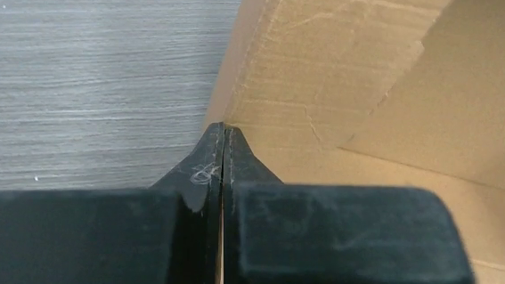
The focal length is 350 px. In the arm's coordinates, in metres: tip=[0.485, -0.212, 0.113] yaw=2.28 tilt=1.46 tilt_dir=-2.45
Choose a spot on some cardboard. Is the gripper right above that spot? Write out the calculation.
Cardboard: pixel (337, 87)
Going straight down, the gripper lands at: (220, 131)
Error right in the picture: about 0.038 m
Error up in the picture: about 0.004 m
Picture right, in the arm's axes = (cos(yaw), sin(yaw)) = (cos(2.28), sin(2.28)) = (-0.651, 0.759)
Picture up, in the arm's axes = (-sin(yaw), cos(yaw)) = (-0.759, -0.651)
Move = error right * picture right + error up * picture up = 0.038 * (-0.651, 0.759) + 0.004 * (-0.759, -0.651) = (-0.028, 0.026) m
New position = tip + move = (0.485, -0.212) + (-0.028, 0.026) = (0.457, -0.186) m
Length of the move = sqrt((-0.028)^2 + 0.026^2) = 0.038 m
Lined up (within 0.02 m)? 0.038 >= 0.02, so no
